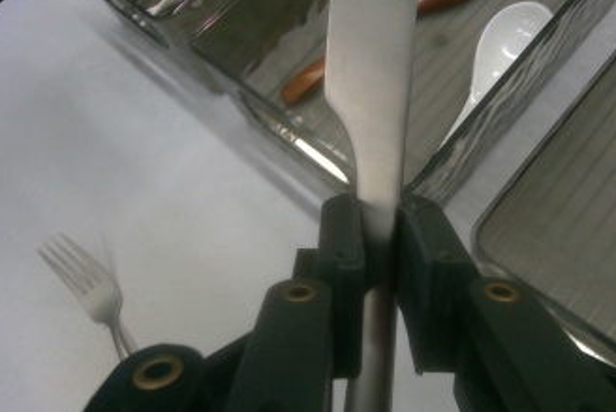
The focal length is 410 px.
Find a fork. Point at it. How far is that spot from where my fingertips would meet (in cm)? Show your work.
Where the fingertips would meet: at (373, 221), depth ≈ 11.2 cm
Fork: at (83, 273), depth ≈ 27.0 cm
Forward = object depth - fingertip depth = 27.0 - 11.2 = 15.8 cm
Right of the fingertips ≈ -18.0 cm
Down from the fingertips ≈ 4.4 cm
Straight-line distance = √(forward² + right² + down²) = √(15.8² + (-18.0)² + 4.4²) = 24.4 cm
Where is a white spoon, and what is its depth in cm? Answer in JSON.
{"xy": [519, 21], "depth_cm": 25.1}
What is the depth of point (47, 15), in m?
0.381
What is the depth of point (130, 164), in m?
0.298
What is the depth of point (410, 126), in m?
0.262
